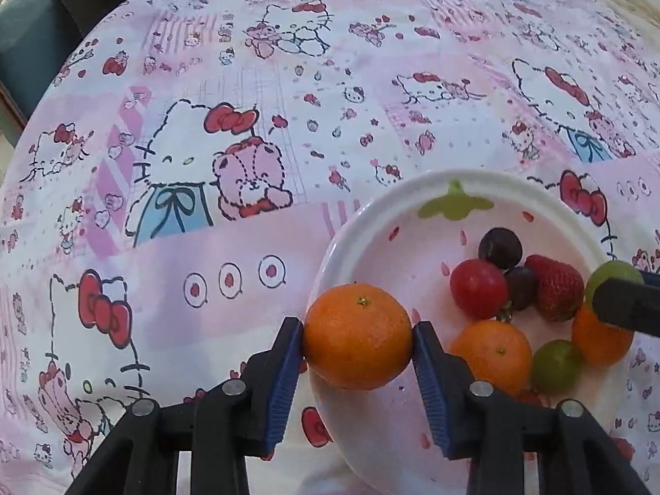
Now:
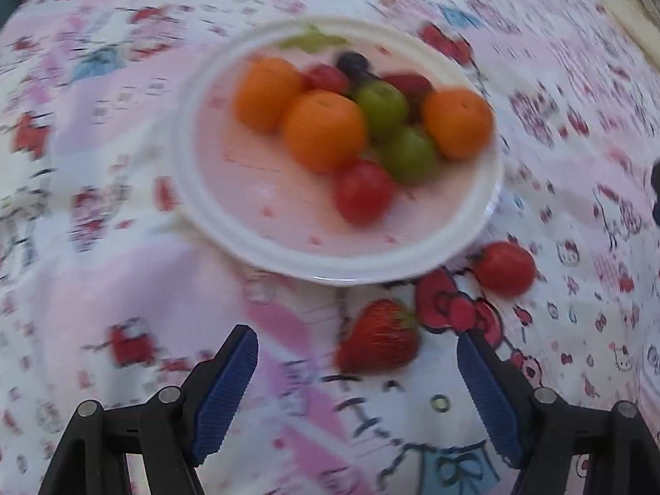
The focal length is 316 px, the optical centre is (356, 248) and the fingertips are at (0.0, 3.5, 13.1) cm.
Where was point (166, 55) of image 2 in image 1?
[275, 219]
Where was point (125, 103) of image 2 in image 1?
[229, 289]
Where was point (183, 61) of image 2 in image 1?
[301, 234]
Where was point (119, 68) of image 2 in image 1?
[211, 225]
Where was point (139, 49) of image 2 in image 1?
[235, 203]
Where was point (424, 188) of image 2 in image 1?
[561, 393]
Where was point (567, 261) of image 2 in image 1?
[654, 429]
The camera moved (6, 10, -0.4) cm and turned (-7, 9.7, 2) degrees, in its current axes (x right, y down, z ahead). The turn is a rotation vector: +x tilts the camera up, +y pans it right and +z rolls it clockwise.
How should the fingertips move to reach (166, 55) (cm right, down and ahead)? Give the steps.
In image 1: (275, 219)
Lens distortion: too large to triangulate
Estimated depth ≈ 15.8 cm
Right of the camera ≈ -13.1 cm
Down from the camera ≈ -13.3 cm
From the fingertips = (right, down, depth) − fingertips = (-13.1, -13.3, 15.8) − (0.0, 3.5, 13.1) = (-13.1, -16.8, 2.7) cm
Between the fingers? no
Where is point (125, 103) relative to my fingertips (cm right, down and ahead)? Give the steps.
In image 1: (229, 289)
Lens distortion: too large to triangulate
Estimated depth ≈ 14.8 cm
Right of the camera ≈ -15.1 cm
Down from the camera ≈ -9.5 cm
From the fingertips = (right, down, depth) − fingertips = (-15.1, -9.5, 14.8) − (0.0, 3.5, 13.1) = (-15.1, -13.0, 1.7) cm
Between the fingers? no
